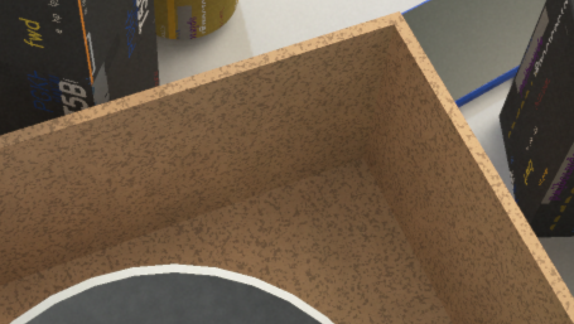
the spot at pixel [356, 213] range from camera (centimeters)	56.7
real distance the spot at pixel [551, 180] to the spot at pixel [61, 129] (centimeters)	23.2
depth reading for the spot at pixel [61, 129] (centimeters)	44.6
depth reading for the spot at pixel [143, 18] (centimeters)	50.1
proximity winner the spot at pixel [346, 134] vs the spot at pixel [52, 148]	spot at pixel [52, 148]
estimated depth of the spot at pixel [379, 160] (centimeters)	56.2
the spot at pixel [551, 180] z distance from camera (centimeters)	51.8
